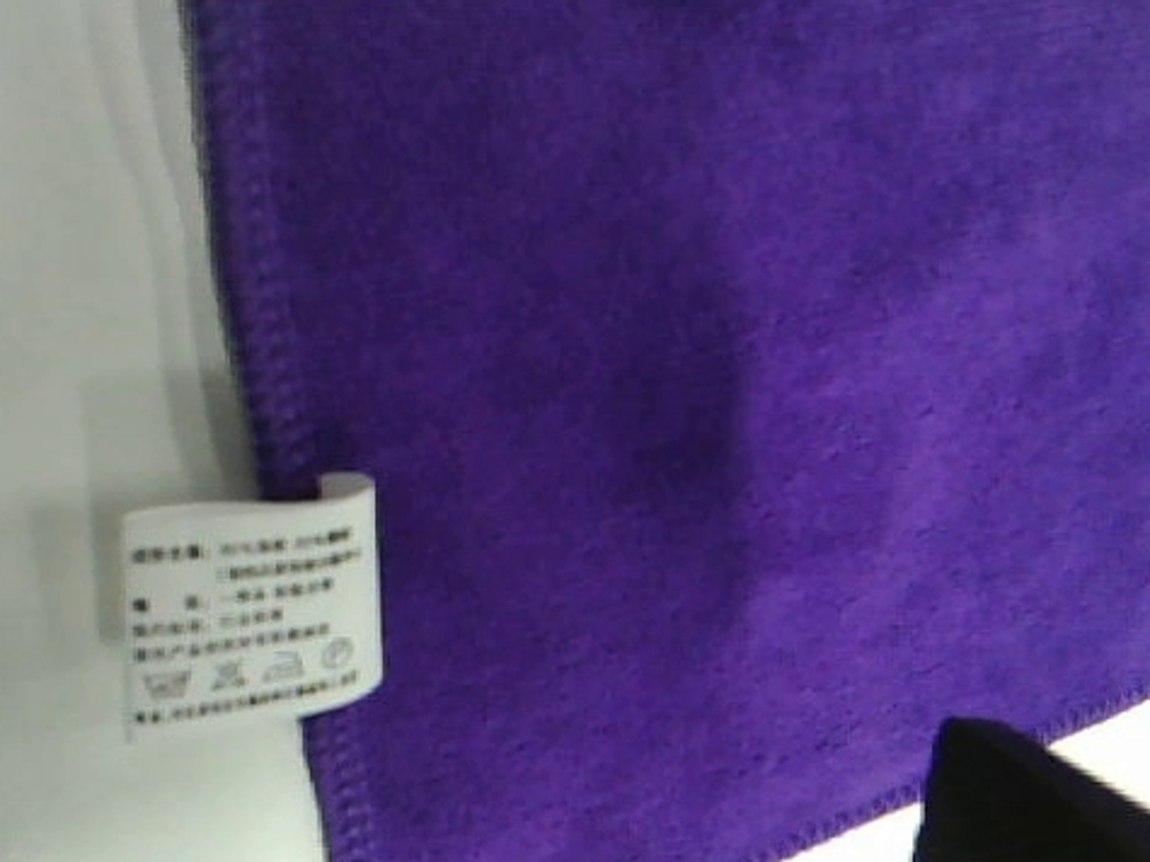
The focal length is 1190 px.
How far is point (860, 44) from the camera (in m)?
0.14
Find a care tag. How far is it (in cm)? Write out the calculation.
Location: (250, 608)
Edge pixels: (124, 615), (379, 591)
Apparent span = sqrt((379 - 124)**2 + (615 - 591)**2) = 256 px
Real span ~ 2.7 cm
Distance = focal length * real span / apparent span = 1190 * 2.7 / 256 = 12.6 cm
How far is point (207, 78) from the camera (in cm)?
11.3
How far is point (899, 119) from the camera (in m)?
0.15
